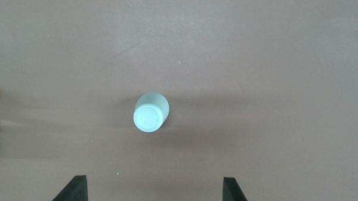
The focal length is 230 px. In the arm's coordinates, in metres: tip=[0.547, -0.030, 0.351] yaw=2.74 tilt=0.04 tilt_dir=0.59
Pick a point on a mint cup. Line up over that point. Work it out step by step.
Mint cup: pixel (151, 113)
Spot straight below the gripper: (169, 102)
Offset right in the picture ≈ -0.032 m
Offset up in the picture ≈ -0.007 m
Picture right, in the arm's axes = (cos(yaw), sin(yaw)) = (cos(2.74), sin(2.74)) = (-0.920, 0.391)
Picture up, in the arm's axes = (-sin(yaw), cos(yaw)) = (-0.391, -0.920)
Move = offset right * picture right + offset up * picture up = -0.032 * (-0.920, 0.391) + (-0.007) * (-0.391, -0.920) = (0.032, -0.006) m
New position = tip + move = (0.547, -0.030) + (0.032, -0.006) = (0.579, -0.036) m
Length of the move = sqrt(0.032^2 + (-0.006)^2) = 0.033 m
Lined up before the move (within 0.02 m)? 0.033 >= 0.02, so no
